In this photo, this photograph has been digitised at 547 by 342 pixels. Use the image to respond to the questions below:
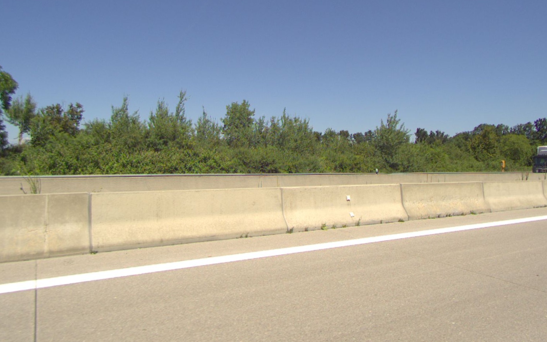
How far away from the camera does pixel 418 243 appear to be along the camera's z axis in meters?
6.63

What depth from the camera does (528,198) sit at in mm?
12744

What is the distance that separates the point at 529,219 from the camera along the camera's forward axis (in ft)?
31.0

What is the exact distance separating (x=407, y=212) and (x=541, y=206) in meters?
5.57

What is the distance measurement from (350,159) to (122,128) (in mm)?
23515

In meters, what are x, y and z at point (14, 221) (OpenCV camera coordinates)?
(-3.57, 0.67, 5.17)

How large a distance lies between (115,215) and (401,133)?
44.2 m

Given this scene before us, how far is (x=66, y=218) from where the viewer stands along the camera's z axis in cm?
548

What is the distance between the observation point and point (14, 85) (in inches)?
1054

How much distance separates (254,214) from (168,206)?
5.39 ft

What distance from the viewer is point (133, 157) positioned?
2903 centimetres

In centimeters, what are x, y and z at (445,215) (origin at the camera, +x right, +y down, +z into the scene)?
(417, 104, 957)

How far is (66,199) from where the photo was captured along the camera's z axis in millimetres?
5531

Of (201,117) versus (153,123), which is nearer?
(153,123)

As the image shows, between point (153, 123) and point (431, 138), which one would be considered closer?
point (153, 123)

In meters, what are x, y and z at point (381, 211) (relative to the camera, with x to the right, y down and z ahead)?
(2.49, 0.88, 9.00)

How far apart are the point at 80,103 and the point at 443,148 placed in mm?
48371

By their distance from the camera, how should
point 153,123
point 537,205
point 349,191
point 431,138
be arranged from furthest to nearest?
point 431,138
point 153,123
point 537,205
point 349,191

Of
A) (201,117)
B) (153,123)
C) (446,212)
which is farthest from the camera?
(201,117)

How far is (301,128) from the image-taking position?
145 feet

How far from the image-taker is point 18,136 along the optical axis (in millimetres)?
32364

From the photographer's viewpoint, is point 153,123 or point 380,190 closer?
point 380,190

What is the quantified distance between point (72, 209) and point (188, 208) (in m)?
1.80
